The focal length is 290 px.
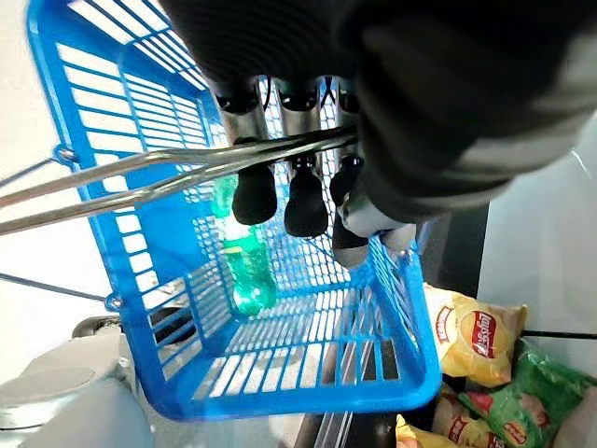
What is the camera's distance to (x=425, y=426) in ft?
1.915

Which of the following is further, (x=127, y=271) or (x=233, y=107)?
(x=127, y=271)

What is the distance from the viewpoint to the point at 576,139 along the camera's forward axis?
61 millimetres

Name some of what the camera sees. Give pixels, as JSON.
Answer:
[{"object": "basket", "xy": [148, 242]}]

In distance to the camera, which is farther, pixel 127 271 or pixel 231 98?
pixel 127 271

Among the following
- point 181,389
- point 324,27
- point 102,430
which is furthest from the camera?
point 181,389

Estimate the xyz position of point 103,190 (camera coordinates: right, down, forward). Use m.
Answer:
(-0.179, -0.044, 0.260)

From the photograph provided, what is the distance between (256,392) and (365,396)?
10.0 cm

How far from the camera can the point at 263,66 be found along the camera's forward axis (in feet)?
0.251

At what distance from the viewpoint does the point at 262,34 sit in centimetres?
6.5

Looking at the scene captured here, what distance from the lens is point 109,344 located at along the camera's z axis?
0.311 m

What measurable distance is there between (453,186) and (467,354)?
0.563 meters

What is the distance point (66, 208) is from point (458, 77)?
160 mm

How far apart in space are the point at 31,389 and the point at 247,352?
18.4cm

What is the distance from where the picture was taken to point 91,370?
0.831ft

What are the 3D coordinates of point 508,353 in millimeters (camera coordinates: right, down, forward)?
(359, 198, 515)

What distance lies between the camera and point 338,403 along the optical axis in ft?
0.800

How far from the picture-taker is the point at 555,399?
1.527 ft
